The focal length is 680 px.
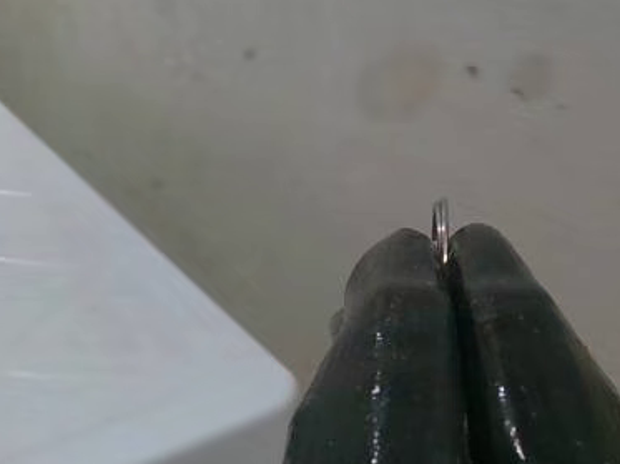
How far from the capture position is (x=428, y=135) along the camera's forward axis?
1.363 feet

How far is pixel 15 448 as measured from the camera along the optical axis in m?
0.309

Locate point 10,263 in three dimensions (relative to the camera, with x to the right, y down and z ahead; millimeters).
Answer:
(-191, 20, 455)

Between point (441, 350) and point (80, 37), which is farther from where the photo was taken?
point (80, 37)

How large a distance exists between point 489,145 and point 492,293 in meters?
0.318

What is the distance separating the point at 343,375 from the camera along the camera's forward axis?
6.6 cm

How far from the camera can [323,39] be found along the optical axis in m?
0.486

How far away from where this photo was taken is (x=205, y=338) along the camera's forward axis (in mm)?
391

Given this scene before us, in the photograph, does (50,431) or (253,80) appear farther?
(253,80)

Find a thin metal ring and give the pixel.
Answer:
(439, 228)

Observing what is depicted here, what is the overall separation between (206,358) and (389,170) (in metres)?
0.172

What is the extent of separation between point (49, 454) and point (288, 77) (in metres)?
0.326

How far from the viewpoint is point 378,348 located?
67 mm

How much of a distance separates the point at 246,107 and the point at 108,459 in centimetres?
35.4

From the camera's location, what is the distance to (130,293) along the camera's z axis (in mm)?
431

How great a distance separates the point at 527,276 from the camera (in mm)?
79

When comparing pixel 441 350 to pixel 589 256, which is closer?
pixel 441 350

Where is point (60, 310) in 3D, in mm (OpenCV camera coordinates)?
(-143, 45, 409)
